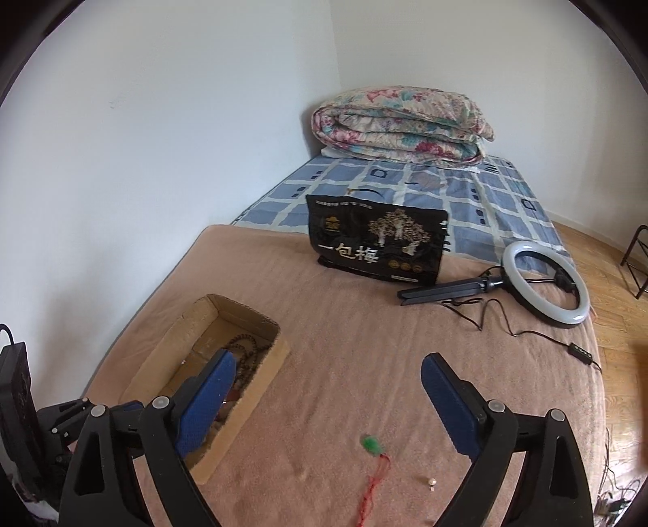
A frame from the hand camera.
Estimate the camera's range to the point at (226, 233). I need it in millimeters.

595

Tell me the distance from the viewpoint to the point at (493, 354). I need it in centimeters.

31.0

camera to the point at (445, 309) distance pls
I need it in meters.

0.383

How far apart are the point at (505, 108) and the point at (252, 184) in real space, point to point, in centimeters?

136.1

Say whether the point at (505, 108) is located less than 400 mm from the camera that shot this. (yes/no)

No.

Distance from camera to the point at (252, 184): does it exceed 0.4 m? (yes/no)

Yes.

